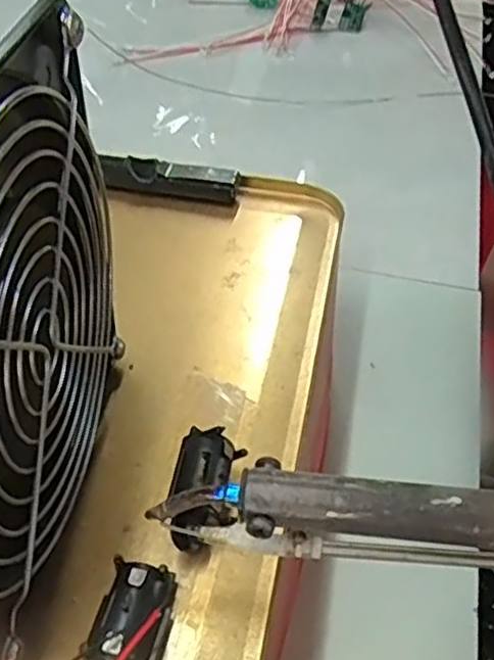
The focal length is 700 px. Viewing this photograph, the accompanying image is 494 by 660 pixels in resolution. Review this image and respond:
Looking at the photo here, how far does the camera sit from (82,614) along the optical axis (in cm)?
18.4

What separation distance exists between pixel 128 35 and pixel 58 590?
81.1 centimetres

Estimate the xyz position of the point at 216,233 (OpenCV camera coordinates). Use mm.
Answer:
(-13, -41, 304)

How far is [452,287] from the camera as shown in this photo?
37.4 cm

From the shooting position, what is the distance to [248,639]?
0.583 ft

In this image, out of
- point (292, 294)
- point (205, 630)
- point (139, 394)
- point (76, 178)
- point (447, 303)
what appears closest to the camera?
point (205, 630)

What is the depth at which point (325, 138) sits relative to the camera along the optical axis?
18.37 inches

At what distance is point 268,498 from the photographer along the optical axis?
157mm

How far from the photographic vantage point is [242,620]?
0.181 metres

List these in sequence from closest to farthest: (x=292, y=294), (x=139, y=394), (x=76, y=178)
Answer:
1. (x=76, y=178)
2. (x=139, y=394)
3. (x=292, y=294)

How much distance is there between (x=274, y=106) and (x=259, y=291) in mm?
254

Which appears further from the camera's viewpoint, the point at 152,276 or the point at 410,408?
the point at 410,408

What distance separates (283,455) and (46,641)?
87 millimetres

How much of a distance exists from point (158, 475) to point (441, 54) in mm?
457

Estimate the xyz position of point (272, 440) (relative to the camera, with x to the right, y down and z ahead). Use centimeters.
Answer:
(0.8, 3.6, 22.5)

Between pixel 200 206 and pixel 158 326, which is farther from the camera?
pixel 200 206

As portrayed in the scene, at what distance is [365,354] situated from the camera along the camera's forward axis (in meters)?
0.337

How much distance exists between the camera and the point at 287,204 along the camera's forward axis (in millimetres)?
314

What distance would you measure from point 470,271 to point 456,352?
56 millimetres

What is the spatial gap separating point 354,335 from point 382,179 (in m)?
0.155

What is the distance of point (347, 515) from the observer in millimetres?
154

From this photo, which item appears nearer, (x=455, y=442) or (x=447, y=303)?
(x=455, y=442)

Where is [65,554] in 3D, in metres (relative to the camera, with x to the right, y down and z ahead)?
(-0.052, 0.064, 0.196)
